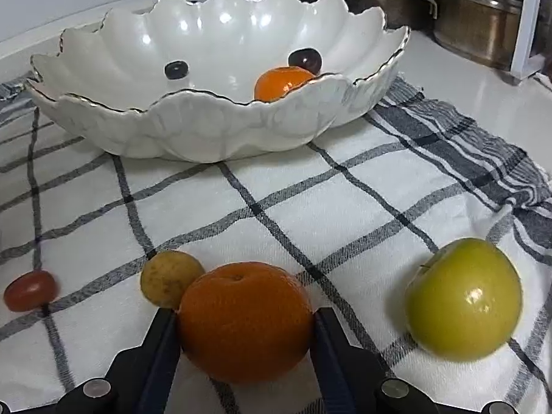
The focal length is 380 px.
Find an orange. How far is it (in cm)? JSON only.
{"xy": [247, 315], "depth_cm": 10.9}
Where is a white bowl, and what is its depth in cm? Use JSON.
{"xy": [105, 87], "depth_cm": 29.7}
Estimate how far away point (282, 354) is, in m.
0.11
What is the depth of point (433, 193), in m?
0.20
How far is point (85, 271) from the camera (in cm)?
17.6
